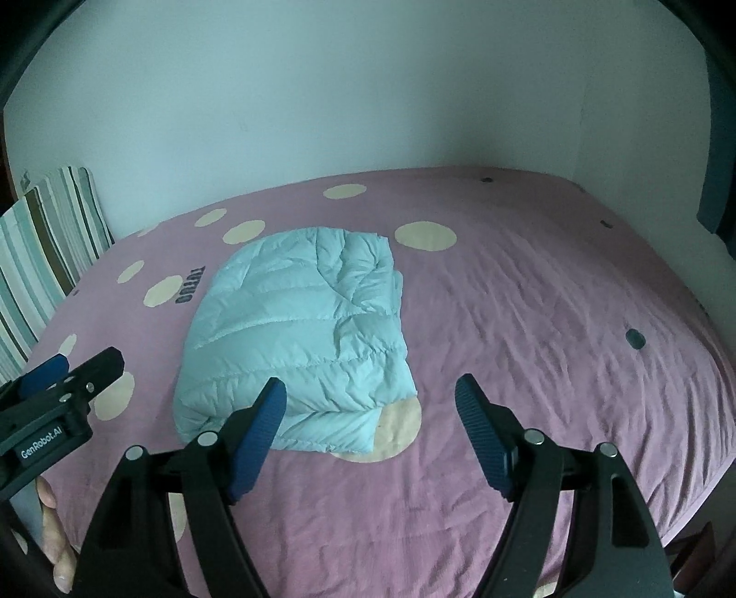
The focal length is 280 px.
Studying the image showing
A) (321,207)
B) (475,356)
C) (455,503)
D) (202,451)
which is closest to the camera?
(202,451)

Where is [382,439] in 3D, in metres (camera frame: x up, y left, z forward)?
(-0.107, -0.012, 0.217)

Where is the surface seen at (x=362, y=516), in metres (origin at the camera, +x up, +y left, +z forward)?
(-0.155, 0.004, 0.171)

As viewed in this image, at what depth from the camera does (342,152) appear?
26.08 inches

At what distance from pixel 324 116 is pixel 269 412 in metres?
0.73

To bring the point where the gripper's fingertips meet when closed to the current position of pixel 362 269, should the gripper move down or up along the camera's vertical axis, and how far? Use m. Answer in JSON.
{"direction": "up", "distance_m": 0.079}

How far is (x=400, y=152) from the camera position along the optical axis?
2.182ft

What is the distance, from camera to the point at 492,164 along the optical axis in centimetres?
67.1

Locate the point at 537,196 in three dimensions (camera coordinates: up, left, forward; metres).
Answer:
(0.263, -0.395, 0.535)

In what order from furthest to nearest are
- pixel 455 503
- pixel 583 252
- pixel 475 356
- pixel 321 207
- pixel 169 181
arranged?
pixel 169 181 > pixel 321 207 > pixel 583 252 > pixel 475 356 > pixel 455 503

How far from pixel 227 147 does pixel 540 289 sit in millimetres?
814

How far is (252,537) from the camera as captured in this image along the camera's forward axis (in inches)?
6.10

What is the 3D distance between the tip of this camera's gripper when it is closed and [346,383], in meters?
0.08

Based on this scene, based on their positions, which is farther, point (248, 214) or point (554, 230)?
point (248, 214)

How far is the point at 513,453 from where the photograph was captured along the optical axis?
65mm

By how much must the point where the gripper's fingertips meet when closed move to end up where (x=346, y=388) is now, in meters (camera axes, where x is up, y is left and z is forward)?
(-0.021, 0.017, 0.071)

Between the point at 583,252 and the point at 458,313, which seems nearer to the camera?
the point at 458,313

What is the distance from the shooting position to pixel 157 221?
75.6cm

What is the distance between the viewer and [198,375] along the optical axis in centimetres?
19.7

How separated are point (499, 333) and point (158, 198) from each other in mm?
1028

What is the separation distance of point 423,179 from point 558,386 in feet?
1.85

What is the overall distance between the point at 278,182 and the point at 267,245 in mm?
469

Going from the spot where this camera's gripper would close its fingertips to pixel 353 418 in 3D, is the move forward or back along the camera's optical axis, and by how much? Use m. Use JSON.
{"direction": "forward", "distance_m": 0.072}

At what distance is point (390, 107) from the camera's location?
57.9 cm

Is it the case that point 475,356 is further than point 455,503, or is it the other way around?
point 475,356

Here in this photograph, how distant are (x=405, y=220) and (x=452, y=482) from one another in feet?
1.35

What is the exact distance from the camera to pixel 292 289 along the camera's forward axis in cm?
27.0
